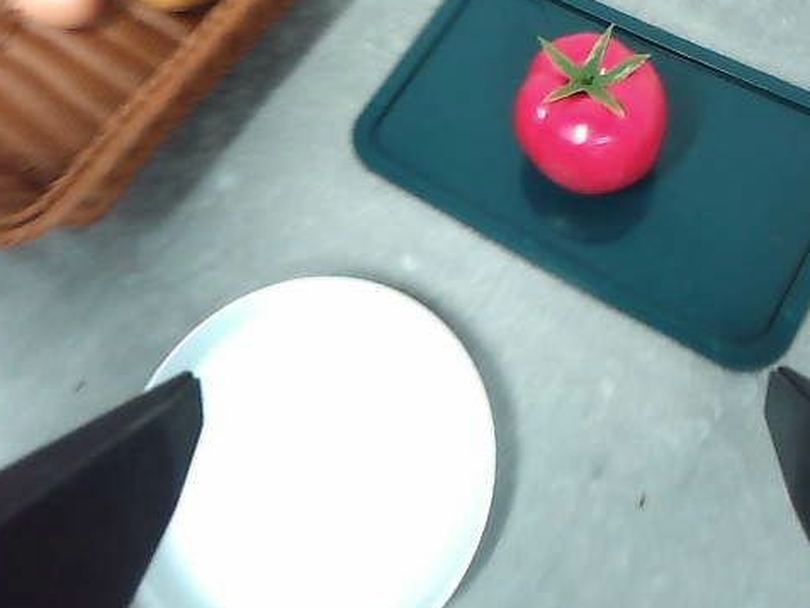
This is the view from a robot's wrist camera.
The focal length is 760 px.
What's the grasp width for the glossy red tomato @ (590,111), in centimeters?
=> about 8 centimeters
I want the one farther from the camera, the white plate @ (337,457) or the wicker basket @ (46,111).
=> the wicker basket
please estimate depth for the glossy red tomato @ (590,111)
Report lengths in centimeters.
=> about 37 centimeters
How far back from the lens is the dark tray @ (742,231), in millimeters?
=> about 406 millimeters
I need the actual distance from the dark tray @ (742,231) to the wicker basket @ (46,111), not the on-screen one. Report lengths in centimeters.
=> about 42 centimeters
